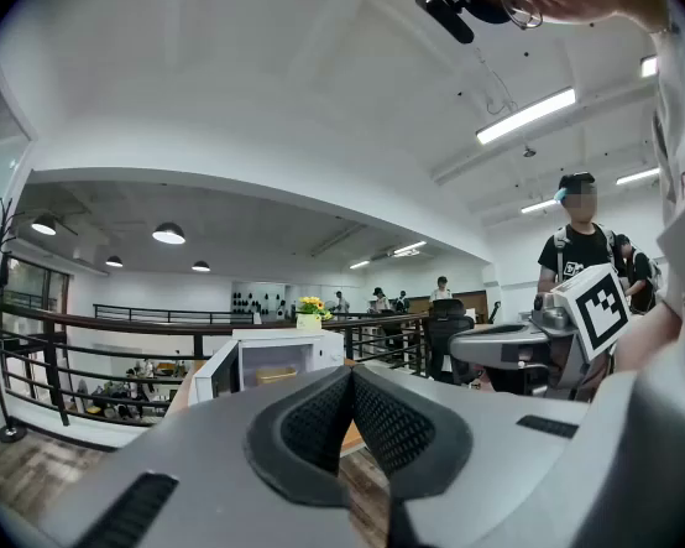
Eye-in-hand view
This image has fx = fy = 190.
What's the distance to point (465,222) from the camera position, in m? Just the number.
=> 3.35
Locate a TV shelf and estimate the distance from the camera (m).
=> no TV shelf in this image
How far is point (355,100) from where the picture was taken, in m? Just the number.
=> 1.75
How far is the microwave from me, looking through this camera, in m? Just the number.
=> 0.78
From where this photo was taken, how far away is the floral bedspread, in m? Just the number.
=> not visible
